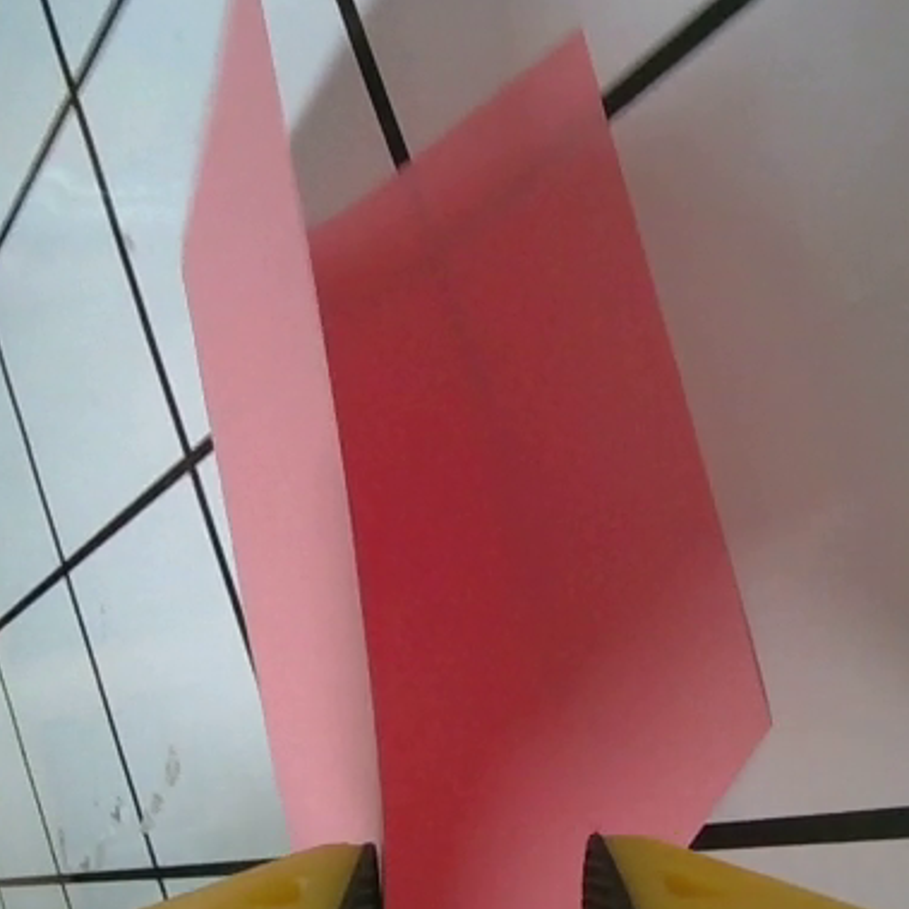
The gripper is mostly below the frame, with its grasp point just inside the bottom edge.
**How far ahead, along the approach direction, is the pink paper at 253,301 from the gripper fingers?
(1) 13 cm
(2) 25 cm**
1

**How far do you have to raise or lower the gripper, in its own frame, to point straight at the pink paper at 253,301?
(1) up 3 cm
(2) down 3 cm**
1

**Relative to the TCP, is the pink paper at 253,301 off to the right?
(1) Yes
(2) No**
2

